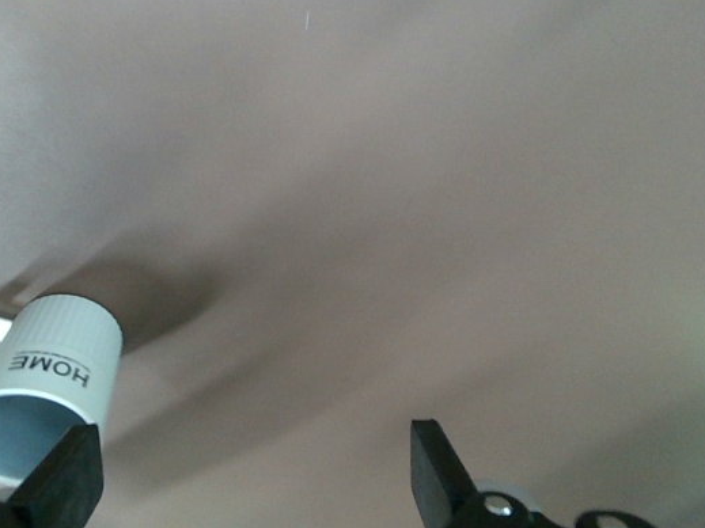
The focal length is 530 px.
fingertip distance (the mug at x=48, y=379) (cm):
14.8
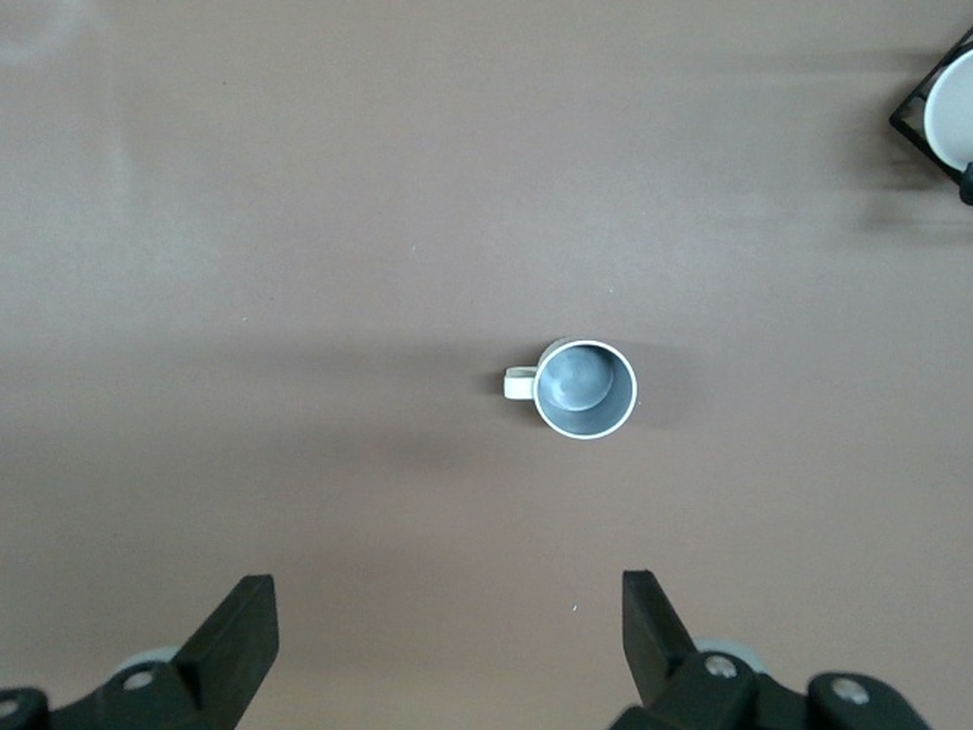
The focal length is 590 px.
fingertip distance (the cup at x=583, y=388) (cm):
42.2
